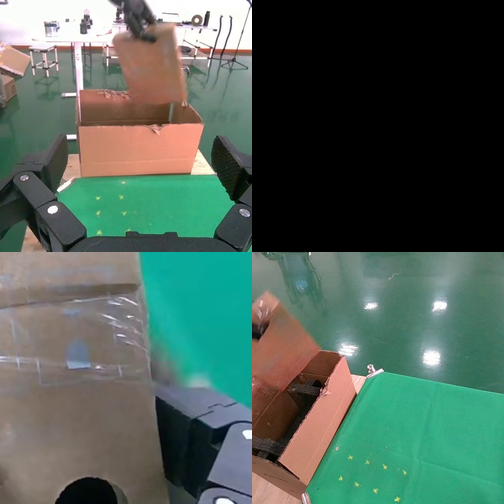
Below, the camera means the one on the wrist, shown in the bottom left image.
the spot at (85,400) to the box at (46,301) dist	1 inch
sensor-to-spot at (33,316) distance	5 inches
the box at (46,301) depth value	5 inches
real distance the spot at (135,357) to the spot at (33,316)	1 inch
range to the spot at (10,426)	5 inches
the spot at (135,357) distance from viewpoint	5 inches
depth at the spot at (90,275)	5 inches
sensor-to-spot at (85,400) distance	5 inches
